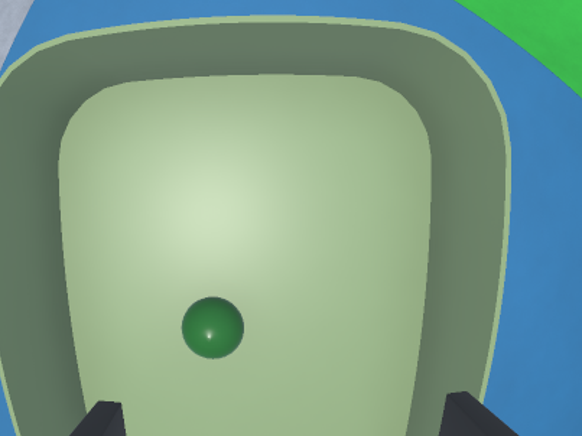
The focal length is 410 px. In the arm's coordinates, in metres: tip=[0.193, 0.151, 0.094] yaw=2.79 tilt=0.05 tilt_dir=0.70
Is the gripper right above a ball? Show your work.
Ball: pixel (213, 328)
Where the gripper would land: (274, 298)
Error right in the image ≈ -0.031 m
Error up in the image ≈ -0.006 m
Image right, in the arm's axes = (cos(yaw), sin(yaw)) = (cos(2.79), sin(2.79)) = (-0.939, 0.344)
Image up, in the arm's axes = (-sin(yaw), cos(yaw)) = (-0.344, -0.939)
Move = error right * image right + error up * image up = -0.031 * (-0.939, 0.344) + (-0.006) * (-0.344, -0.939) = (0.031, -0.005) m
Target = tip + move = (0.193, 0.151) + (0.031, -0.005) = (0.224, 0.146) m
Length of the move = sqrt(0.031^2 + (-0.005)^2) = 0.031 m
Lined up (within 0.02 m)? 0.031 >= 0.02, so no
